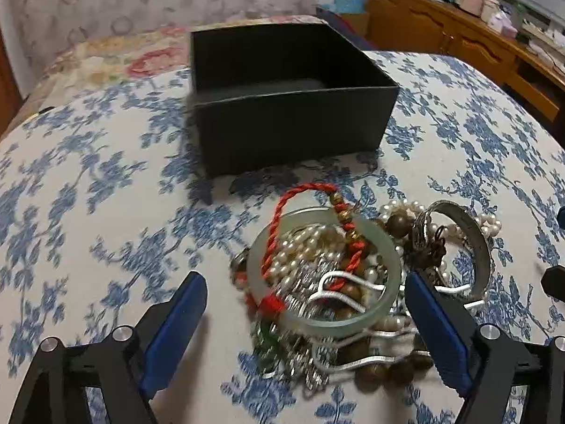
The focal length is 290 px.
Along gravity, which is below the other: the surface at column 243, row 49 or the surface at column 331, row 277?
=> the surface at column 331, row 277
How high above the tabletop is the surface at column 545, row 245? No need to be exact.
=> about 0 inches
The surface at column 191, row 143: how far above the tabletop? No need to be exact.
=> about 0 inches
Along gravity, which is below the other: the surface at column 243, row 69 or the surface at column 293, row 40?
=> the surface at column 243, row 69
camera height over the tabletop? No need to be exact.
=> about 5 inches
